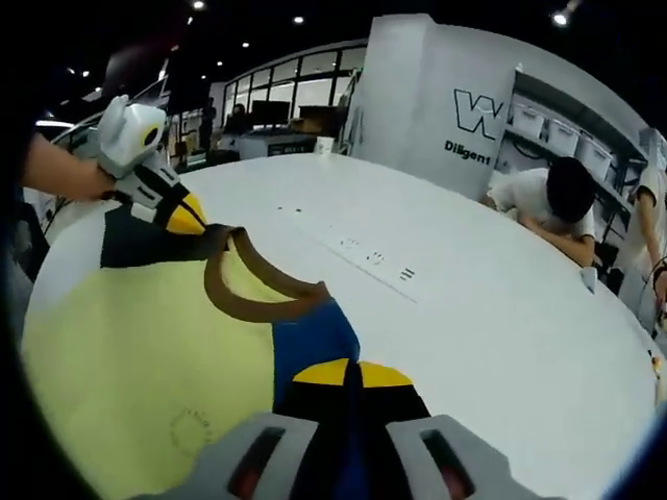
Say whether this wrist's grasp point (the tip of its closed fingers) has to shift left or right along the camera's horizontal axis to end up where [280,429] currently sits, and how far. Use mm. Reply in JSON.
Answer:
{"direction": "left", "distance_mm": 32}

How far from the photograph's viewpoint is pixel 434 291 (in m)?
0.24

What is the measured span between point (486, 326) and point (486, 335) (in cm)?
1.2

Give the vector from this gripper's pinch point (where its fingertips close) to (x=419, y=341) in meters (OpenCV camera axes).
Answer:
(0.060, 0.022, 0.064)

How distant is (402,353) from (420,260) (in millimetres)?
144

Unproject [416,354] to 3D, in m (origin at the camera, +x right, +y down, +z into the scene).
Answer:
(0.065, 0.086, 0.180)

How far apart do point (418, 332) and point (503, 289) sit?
131 mm

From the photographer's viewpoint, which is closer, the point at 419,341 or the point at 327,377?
the point at 327,377

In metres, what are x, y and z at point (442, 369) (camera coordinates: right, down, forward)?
(0.084, 0.095, 0.161)

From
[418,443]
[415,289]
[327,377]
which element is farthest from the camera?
[415,289]

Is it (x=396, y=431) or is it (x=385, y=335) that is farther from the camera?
(x=385, y=335)

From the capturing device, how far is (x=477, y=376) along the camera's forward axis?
145mm

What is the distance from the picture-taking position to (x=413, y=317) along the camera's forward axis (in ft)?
0.71

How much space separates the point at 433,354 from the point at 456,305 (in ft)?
0.23

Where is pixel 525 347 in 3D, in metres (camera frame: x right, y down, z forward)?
(0.178, 0.086, 0.150)

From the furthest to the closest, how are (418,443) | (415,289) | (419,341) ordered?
(415,289), (419,341), (418,443)

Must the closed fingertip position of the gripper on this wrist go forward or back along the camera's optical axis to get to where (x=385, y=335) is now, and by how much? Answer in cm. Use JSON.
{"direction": "forward", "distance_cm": 7.6}

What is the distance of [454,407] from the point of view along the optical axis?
129mm

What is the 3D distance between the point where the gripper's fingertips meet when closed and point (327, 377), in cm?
4.6

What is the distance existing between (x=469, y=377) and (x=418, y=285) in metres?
0.12

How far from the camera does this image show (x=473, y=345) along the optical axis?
0.566ft

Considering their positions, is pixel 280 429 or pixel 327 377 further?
pixel 327 377

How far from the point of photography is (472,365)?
15.6cm

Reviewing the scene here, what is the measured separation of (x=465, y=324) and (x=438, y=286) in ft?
0.20

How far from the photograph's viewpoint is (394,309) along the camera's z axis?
0.23 metres

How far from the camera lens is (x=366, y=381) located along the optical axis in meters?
0.08

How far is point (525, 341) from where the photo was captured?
0.511ft
